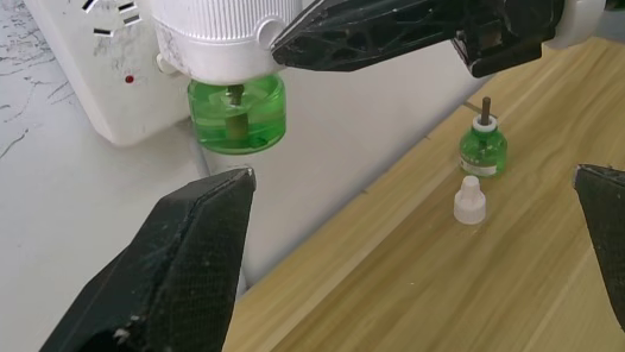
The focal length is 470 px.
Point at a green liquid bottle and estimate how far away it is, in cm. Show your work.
Pixel: (238, 112)
Edges: (193, 119), (285, 112)
Apparent size = sqrt((285 - 193)^2 + (119 - 112)^2) = 92 px
Actual size: about 3.8 cm
Depth = focal length * actual size / apparent size = 470 * 3.8 / 92 = 19.4 cm
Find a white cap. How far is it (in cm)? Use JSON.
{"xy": [469, 202], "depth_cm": 40.4}
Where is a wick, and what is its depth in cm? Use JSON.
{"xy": [485, 110], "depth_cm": 43.2}
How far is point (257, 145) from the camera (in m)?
0.200
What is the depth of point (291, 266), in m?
0.390
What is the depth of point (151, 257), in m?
0.065
